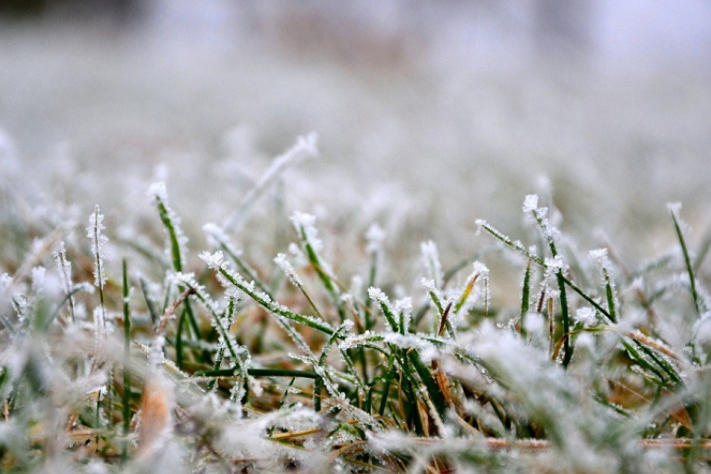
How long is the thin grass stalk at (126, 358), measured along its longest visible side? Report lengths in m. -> 0.040
